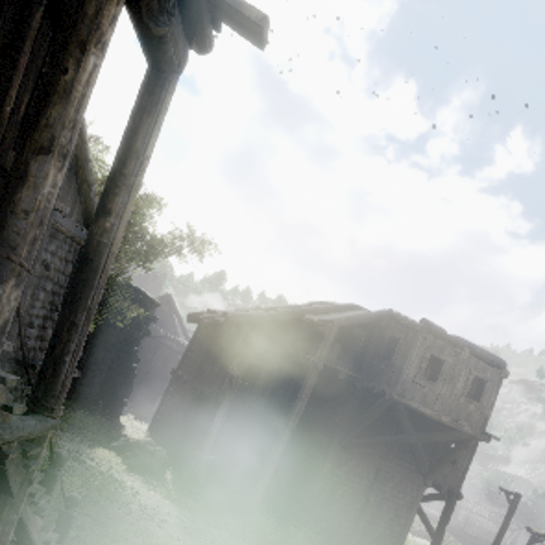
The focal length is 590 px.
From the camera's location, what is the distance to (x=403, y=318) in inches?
918

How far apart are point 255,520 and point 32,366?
12705 millimetres

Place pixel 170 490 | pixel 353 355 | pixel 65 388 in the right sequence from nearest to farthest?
pixel 65 388 → pixel 170 490 → pixel 353 355

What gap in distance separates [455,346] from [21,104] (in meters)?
18.2

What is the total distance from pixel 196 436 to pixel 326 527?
650cm

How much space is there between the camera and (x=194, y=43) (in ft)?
27.2

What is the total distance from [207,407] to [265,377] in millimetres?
2803

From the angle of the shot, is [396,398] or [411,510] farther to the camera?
[411,510]

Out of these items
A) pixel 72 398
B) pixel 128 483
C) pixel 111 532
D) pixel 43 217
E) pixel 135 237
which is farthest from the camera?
pixel 72 398

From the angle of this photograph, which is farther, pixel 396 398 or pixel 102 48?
pixel 396 398

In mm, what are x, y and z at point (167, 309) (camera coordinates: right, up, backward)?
(-9368, -3607, -52417)

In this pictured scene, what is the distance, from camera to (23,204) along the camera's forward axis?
17.9 ft

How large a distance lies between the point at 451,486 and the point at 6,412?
23933 millimetres

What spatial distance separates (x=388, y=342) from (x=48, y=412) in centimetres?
1783

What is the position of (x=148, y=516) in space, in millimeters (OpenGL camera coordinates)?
(-3586, -7060, -15947)

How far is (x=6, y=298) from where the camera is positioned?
539cm

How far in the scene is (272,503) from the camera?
81.2 feet

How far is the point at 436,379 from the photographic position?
22.5 m

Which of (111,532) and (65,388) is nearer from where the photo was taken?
(65,388)

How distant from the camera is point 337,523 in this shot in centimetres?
2298

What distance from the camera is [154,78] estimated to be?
801cm

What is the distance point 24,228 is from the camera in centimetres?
545

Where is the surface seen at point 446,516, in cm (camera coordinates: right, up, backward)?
(795, -1118, -2559)
